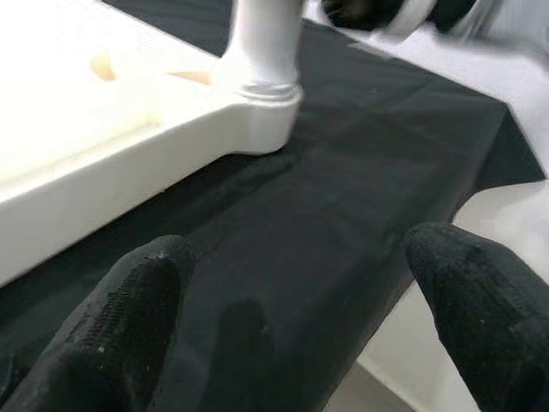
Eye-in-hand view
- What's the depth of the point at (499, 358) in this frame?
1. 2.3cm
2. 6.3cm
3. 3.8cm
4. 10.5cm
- 2
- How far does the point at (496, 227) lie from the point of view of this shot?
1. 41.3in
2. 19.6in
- 2
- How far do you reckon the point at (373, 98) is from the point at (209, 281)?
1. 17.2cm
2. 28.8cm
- 2
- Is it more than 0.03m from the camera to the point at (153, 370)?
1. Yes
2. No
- 1
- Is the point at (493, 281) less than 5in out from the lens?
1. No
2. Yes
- 2
